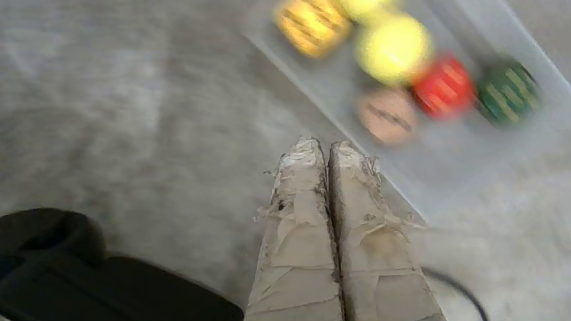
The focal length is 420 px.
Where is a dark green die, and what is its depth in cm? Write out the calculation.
Position in the image: (507, 87)
Edges: (486, 72), (525, 115)
Span in pixels = √((525 − 486)² + (115 − 72)²) = 58 px
Physical span ≈ 5.4 cm
Depth = focal length × physical span ÷ span in pixels = 420 × 5.4 ÷ 58 = 39.1 cm
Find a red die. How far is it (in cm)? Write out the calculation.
Position in the image: (444, 89)
Edges: (419, 104), (467, 74)
Span in pixels = √((467 − 419)² + (104 − 74)²) = 57 px
Physical span ≈ 5.0 cm
Depth = focal length × physical span ÷ span in pixels = 420 × 5.0 ÷ 57 = 36.8 cm
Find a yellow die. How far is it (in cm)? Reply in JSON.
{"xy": [312, 22], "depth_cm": 37.2}
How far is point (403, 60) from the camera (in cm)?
37.1
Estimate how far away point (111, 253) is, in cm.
52.8
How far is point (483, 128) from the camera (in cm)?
44.5
